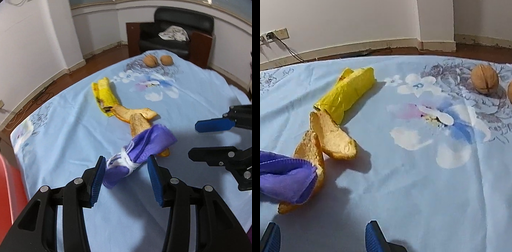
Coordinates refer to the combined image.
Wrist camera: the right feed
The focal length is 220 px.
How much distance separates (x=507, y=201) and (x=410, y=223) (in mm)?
81

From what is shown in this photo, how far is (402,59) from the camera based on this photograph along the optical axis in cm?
30.3

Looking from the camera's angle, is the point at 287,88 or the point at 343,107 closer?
the point at 343,107

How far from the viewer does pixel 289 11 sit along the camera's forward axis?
144.0 centimetres

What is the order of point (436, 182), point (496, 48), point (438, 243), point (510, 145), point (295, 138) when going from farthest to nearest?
point (496, 48) > point (295, 138) > point (510, 145) > point (436, 182) > point (438, 243)

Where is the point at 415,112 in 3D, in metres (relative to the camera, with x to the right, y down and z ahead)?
(0.032, -0.015, 0.234)

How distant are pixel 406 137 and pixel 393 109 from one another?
0.146 ft

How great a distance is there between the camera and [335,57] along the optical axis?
65.03 inches

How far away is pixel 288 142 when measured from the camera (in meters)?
0.21

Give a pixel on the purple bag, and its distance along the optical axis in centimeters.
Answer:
(283, 179), 13.7 centimeters

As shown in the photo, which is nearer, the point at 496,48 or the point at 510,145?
the point at 510,145

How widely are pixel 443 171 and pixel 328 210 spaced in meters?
0.10

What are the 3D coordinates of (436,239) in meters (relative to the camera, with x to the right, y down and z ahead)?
(0.037, 0.071, 0.131)

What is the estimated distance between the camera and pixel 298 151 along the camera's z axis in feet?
0.56

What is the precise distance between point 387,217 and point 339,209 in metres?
0.04

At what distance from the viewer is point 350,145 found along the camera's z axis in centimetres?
18.0

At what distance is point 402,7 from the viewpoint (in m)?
1.54

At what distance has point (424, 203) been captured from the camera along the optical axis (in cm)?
15.2
